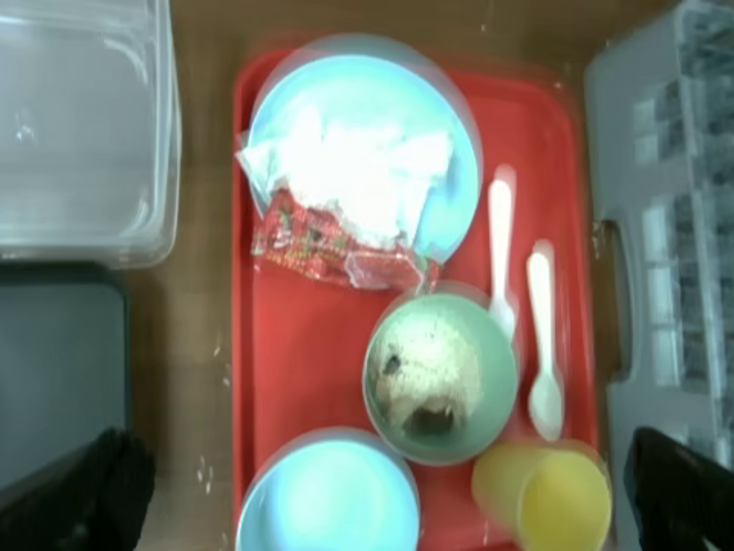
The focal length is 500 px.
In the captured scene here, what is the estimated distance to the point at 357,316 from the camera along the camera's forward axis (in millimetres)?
386

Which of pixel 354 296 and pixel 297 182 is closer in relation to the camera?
pixel 297 182

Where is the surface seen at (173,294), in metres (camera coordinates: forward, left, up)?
(0.355, 0.136, -0.014)

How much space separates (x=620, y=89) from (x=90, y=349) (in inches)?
18.48

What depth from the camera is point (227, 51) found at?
15.20 inches

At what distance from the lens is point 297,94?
0.39 m

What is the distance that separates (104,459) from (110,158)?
0.32m

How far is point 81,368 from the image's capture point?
13.06 inches

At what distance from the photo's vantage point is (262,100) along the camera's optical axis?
1.199 feet

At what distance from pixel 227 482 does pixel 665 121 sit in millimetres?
435

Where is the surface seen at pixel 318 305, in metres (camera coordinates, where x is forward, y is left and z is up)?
(0.379, 0.036, -0.023)

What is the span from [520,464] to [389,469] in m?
0.09

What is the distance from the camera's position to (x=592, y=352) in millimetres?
429

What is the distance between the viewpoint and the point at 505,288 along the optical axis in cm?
42.1

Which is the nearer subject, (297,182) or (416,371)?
(297,182)

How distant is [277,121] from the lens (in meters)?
0.38

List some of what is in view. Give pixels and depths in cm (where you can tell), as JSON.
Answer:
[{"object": "clear tub", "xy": [22, 123]}, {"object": "white napkin", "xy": [358, 161], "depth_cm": 39.2}]

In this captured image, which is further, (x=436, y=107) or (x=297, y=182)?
(x=436, y=107)
